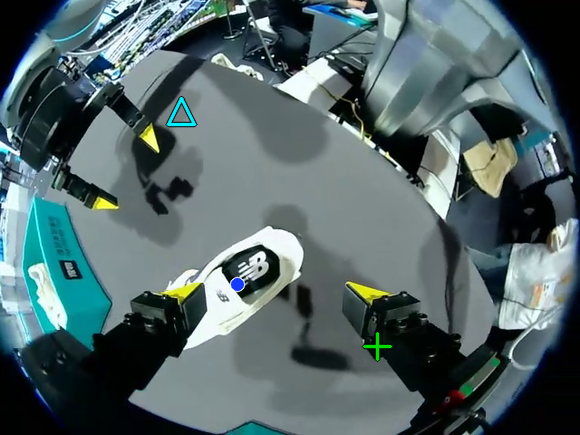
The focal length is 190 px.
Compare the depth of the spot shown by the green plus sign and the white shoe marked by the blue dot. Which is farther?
The white shoe marked by the blue dot
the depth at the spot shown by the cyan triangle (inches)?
~13.4 in
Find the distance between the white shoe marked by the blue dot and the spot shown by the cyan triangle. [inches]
~14.9 in
